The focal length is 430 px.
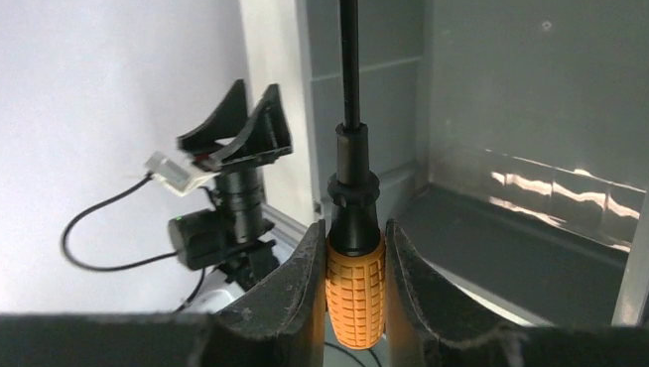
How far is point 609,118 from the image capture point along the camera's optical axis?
13.24 inches

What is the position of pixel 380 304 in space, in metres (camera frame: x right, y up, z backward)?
(0.019, -0.041, -0.144)

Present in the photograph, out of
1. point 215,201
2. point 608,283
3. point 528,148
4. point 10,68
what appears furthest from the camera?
point 10,68

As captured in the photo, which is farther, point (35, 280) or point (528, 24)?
point (35, 280)

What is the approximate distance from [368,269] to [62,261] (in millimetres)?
768

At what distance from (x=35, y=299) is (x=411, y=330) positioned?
2.790 feet

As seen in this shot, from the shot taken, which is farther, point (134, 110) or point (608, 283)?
point (134, 110)

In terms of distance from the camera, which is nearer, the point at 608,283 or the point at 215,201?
the point at 608,283

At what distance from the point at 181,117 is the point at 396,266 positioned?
0.76 m

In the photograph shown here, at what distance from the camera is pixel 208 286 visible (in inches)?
23.59

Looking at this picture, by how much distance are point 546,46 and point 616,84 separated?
0.07 metres

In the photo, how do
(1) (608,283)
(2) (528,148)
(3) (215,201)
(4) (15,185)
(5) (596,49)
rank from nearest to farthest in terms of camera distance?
(5) (596,49) → (1) (608,283) → (2) (528,148) → (3) (215,201) → (4) (15,185)

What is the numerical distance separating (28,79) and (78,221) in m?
0.23

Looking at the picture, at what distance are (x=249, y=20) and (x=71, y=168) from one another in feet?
1.21

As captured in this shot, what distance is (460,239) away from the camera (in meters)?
0.45

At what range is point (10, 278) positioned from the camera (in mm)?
708

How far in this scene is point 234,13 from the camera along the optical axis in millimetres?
791

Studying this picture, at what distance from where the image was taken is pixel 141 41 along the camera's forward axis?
71.2cm

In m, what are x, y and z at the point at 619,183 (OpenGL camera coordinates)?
(0.256, -0.001, -0.346)

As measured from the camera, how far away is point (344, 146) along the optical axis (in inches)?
4.57

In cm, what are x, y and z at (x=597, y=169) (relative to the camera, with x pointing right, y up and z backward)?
(24.3, 1.3, -35.7)

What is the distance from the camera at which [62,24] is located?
0.64m

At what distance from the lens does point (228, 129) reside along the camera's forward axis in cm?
60.8
